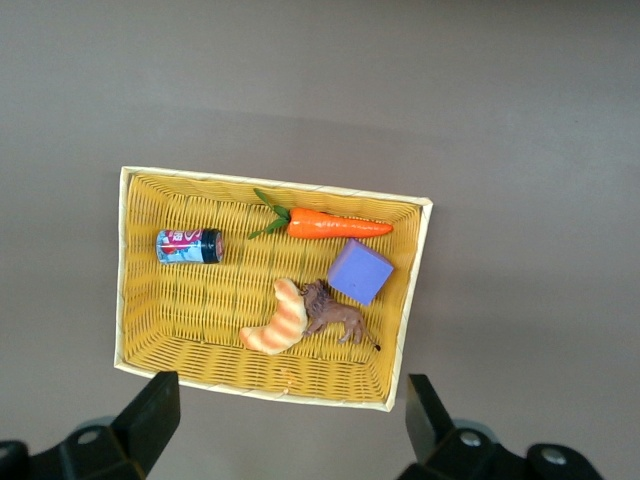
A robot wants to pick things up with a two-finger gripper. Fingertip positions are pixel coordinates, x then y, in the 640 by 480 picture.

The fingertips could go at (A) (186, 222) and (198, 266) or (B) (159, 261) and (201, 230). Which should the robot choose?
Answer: A

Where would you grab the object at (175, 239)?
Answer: [[191, 220], [196, 267]]

